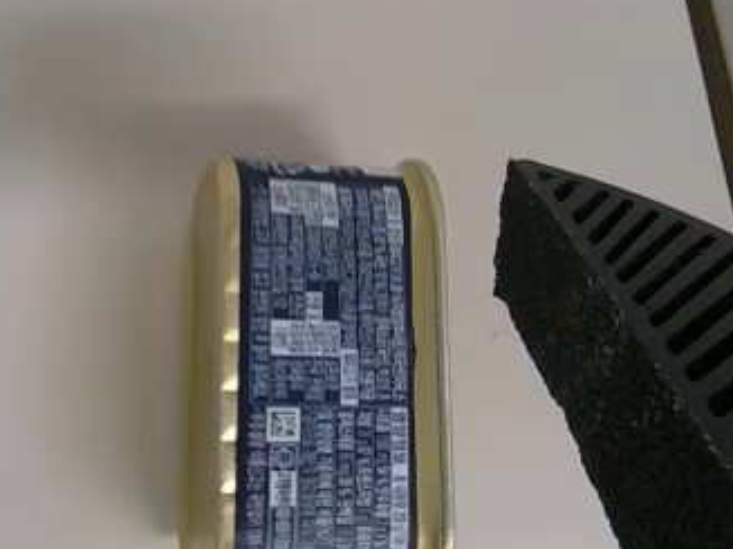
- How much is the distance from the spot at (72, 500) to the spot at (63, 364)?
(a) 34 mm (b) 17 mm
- (a) 34 mm
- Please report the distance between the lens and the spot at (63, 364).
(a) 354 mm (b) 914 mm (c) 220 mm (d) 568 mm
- (c) 220 mm
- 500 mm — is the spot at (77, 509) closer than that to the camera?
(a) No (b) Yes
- (b) Yes
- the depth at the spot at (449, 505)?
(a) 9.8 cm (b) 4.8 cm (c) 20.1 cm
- (c) 20.1 cm
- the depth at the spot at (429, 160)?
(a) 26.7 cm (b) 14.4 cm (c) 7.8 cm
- (a) 26.7 cm
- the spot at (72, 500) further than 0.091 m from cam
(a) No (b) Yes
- (b) Yes
